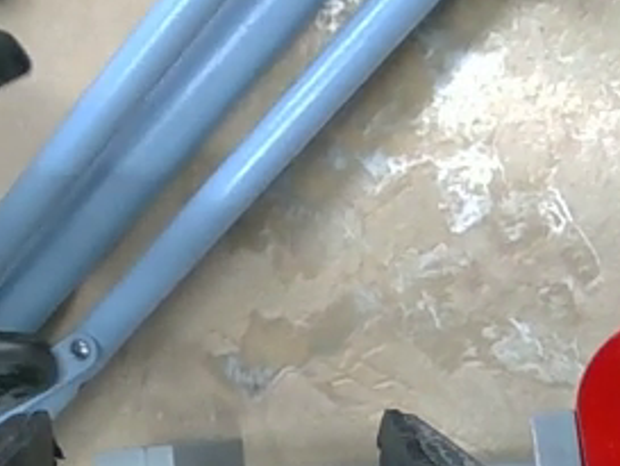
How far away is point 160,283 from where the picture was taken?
0.27 m

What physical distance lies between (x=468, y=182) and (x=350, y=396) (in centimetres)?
6.3

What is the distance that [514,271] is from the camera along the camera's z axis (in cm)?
24.3

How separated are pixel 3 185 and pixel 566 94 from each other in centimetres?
19.6

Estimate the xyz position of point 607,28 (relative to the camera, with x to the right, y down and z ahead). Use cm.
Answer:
(6.7, -4.6, 23.8)

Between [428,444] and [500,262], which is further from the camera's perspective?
[500,262]

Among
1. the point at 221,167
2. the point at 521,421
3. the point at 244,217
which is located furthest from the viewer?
the point at 244,217

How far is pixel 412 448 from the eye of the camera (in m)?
0.13

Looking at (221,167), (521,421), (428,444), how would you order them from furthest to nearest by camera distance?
(221,167), (521,421), (428,444)

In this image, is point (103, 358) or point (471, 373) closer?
point (471, 373)

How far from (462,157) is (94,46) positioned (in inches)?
5.39

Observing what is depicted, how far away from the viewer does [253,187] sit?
0.26 m

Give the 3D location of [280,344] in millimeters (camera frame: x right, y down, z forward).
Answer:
(-9, 31, 275)

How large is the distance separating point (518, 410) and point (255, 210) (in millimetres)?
94

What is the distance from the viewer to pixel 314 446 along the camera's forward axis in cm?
26.6

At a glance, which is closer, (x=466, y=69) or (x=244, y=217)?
(x=466, y=69)

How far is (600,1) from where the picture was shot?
0.786 feet

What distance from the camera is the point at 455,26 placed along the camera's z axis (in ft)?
0.84

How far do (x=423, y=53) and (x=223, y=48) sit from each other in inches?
2.02

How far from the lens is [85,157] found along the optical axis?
0.826ft

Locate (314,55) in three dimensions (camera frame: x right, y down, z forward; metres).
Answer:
(0.000, -0.048, 0.278)

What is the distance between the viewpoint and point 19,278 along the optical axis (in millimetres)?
268

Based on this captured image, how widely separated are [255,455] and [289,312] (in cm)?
4.2
